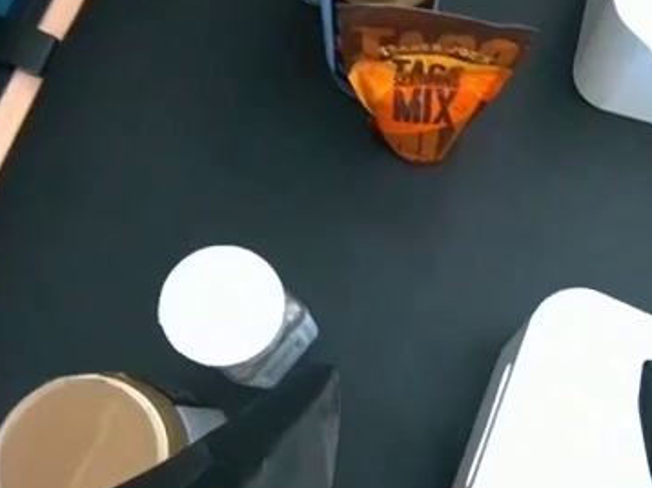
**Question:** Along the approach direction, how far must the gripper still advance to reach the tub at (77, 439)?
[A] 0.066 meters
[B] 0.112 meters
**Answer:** A

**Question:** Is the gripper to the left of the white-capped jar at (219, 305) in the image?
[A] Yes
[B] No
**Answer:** B

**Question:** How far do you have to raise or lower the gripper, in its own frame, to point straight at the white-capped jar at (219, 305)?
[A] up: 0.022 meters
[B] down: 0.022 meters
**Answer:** B

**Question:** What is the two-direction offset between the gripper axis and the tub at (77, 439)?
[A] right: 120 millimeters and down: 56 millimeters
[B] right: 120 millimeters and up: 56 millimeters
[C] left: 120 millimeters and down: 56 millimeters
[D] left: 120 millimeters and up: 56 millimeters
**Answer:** C

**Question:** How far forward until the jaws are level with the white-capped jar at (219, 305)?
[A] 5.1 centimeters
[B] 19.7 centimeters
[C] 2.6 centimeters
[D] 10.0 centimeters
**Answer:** D

